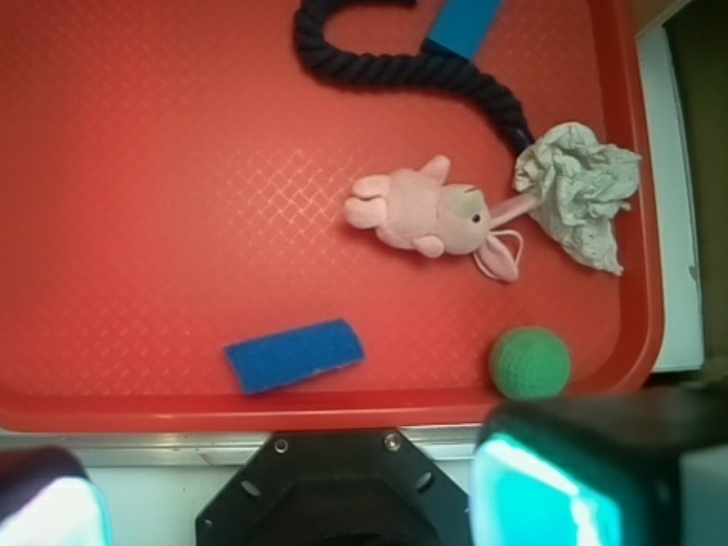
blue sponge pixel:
(468, 8)
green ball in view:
true
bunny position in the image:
(420, 212)
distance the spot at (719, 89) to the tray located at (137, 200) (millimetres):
353
